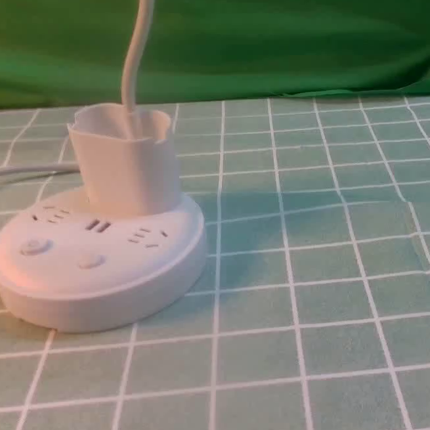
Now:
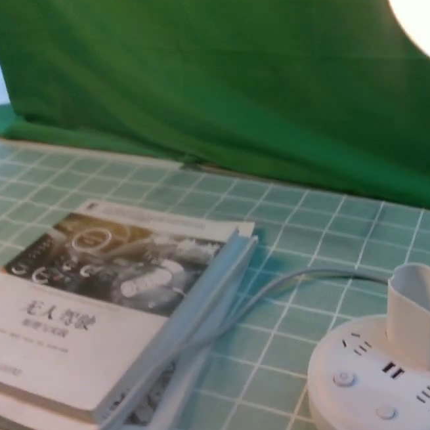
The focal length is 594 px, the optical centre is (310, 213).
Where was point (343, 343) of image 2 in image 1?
[33, 217]
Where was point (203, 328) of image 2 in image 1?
out of view
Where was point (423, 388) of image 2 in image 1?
[135, 231]
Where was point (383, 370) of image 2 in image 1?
[85, 229]
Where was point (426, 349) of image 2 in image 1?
[129, 189]
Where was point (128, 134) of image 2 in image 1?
out of view
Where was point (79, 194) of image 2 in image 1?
out of view
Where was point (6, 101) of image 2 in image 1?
out of view
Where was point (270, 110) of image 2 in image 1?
out of view
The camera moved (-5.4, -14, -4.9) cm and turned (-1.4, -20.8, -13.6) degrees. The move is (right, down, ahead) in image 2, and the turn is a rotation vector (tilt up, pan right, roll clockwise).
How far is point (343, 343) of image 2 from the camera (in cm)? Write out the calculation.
Match in image 1: (33, 217)
Lens distortion: small
Corrected for the turn = (33, 217) rotated by (1.4, 20.8, 13.6) degrees = (272, 168)
Shift in y = 168 - 343 = -175 px
Pixels from centre = 168 - 213 = -45 px
Depth = (focal length * move down - pixels from centre * move ahead) / shift = (594 * (-14) - (-45) * (-4.9)) / (-175) = (-8316 - 220.5) / (-175) = -8536.5 / (-175) = 48.8 cm
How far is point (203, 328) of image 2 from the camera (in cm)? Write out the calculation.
Match in image 1: out of view, so can't triangulate
Depth by eye ≈ 53.7 cm
